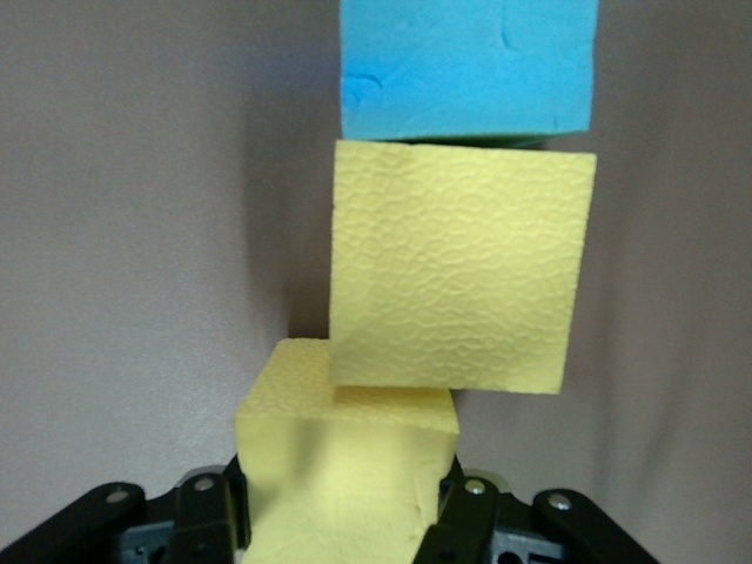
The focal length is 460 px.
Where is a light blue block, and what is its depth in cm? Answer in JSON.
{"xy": [464, 65], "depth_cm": 10.2}
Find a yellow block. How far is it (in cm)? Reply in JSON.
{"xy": [346, 469], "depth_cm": 12.3}
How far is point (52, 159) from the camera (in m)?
0.153
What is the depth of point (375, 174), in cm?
10.3
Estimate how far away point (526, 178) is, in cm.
10.5
